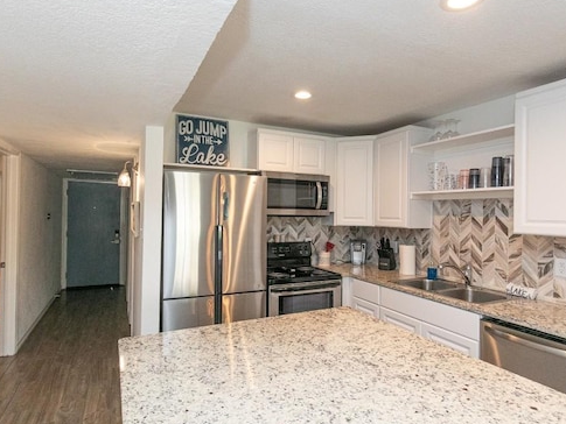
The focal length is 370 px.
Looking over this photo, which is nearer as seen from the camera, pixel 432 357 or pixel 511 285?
pixel 432 357

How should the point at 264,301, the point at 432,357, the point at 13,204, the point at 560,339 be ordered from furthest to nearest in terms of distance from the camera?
the point at 13,204 > the point at 264,301 > the point at 560,339 > the point at 432,357

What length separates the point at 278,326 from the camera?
1779 millimetres

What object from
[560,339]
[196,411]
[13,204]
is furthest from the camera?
[13,204]

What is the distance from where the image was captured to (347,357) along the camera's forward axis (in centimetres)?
140

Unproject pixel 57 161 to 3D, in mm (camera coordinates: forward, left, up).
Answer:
(4514, 2768, 624)

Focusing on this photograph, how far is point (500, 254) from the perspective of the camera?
279cm

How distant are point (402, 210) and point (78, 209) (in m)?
5.99

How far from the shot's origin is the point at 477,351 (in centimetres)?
228

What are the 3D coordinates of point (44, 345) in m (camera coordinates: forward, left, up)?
(3.92, 2.54, -1.43)

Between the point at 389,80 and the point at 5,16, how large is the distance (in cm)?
207

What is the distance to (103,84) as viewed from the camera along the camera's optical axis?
171 centimetres

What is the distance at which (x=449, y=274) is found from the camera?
323 centimetres

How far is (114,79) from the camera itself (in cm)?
165

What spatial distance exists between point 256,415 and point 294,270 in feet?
8.42

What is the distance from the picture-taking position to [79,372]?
10.8ft

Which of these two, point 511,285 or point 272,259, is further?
point 272,259

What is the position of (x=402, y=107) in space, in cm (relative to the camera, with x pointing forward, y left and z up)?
(307, -100, 88)

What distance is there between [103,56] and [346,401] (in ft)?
4.85

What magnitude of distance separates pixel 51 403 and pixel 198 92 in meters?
2.58

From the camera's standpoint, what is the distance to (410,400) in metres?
1.08

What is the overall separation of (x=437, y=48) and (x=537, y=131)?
34.4 inches

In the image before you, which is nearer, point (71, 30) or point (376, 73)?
point (71, 30)
